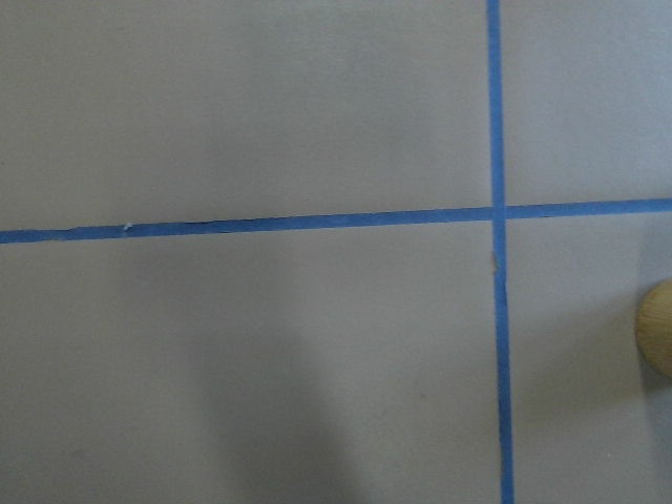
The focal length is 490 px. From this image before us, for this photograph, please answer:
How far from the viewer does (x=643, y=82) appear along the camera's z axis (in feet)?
1.223

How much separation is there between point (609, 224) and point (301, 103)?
25.5 centimetres

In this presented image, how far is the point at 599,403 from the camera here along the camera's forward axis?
1.234 ft

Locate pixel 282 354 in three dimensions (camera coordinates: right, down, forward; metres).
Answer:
(-0.042, 0.080, 0.376)

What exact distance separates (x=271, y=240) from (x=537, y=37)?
257mm

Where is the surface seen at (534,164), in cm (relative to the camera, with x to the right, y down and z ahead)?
(15.2, -6.6, 37.4)

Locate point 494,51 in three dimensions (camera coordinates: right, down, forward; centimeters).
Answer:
(12.0, -15.2, 37.2)

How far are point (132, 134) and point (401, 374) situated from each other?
0.277m

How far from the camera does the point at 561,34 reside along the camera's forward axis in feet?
1.222

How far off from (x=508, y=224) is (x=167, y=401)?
29.7 cm

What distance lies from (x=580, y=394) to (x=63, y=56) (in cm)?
47.7

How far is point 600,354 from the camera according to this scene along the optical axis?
0.376 metres

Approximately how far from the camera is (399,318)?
0.375 meters

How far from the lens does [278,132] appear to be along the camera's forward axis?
37.3 cm

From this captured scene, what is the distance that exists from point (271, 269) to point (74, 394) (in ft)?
0.595

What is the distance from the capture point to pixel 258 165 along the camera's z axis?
1.225 feet

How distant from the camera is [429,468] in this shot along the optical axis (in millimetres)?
377

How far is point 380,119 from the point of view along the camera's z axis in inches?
14.69
